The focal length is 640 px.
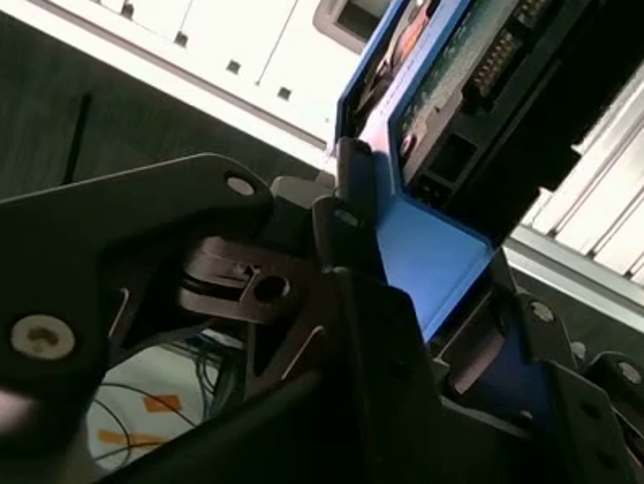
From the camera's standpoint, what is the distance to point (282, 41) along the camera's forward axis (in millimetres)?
452

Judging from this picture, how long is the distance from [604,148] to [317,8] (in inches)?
9.18

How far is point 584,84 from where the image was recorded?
0.114 metres

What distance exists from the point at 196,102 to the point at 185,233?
0.395 metres

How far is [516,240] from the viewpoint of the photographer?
51.2 cm

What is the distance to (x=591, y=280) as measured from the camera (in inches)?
20.74

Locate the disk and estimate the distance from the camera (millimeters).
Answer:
[494,18], 124 millimeters

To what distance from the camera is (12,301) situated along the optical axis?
7.3cm

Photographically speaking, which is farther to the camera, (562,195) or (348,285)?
(562,195)

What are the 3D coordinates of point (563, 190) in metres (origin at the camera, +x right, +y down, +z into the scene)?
(0.188, -0.040, 0.487)

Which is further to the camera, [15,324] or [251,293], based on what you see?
[251,293]

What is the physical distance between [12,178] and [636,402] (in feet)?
5.044

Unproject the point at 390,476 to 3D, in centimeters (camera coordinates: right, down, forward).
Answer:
(0.7, 2.6, 6.9)

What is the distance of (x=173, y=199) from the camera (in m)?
0.101

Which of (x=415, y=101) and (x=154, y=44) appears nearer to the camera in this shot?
(x=415, y=101)

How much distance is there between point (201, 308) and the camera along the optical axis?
4.29 inches

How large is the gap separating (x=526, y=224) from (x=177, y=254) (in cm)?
44.3

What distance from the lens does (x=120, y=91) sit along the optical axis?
1.334m
